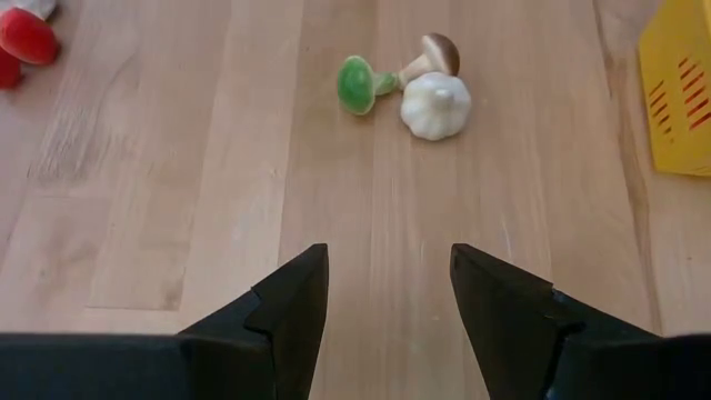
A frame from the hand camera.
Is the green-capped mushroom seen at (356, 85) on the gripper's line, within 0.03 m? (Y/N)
N
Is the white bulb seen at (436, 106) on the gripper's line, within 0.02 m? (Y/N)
N
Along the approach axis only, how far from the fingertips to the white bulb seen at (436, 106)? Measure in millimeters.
about 93 mm
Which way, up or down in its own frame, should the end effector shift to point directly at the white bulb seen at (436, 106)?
up
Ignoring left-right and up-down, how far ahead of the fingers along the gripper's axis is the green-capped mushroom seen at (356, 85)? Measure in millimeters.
about 103 mm
